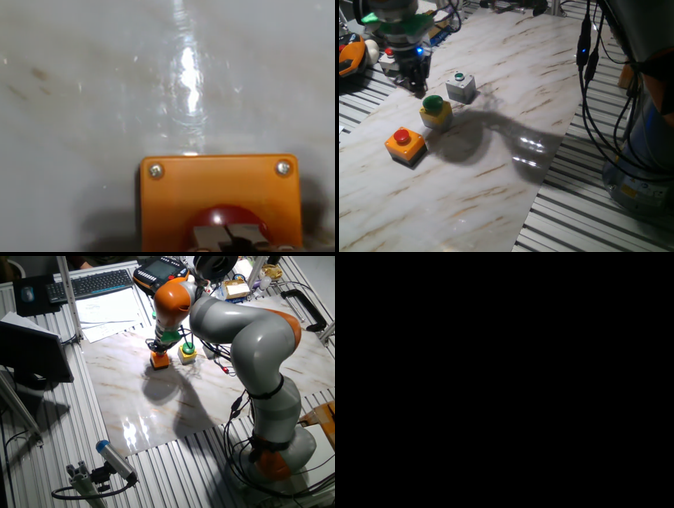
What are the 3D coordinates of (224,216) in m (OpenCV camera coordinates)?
(0.024, 0.039, 0.227)

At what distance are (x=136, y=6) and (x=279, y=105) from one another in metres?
0.102

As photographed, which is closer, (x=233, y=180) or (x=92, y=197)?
(x=233, y=180)

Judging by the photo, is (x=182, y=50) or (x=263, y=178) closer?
(x=263, y=178)

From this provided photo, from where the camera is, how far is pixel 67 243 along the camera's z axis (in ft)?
0.985

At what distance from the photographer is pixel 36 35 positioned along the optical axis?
305mm

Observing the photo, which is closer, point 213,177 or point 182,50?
point 213,177

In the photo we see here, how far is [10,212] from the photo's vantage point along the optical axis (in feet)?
0.982

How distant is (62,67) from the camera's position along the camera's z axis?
1.000ft

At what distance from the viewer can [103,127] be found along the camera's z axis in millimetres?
305

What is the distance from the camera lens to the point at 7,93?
303 millimetres

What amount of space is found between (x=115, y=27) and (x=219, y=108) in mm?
78

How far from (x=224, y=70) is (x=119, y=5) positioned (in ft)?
0.238

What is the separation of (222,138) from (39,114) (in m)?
0.107

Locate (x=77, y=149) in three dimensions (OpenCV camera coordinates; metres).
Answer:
(-0.053, 0.014, 0.303)

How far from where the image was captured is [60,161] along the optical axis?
302 millimetres

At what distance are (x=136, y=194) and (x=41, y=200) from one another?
0.055 metres

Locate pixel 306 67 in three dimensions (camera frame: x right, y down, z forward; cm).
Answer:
(8.1, -3.4, 31.2)

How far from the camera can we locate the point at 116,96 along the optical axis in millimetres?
306

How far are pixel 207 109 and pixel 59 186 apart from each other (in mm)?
97

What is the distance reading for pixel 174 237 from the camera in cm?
23.8
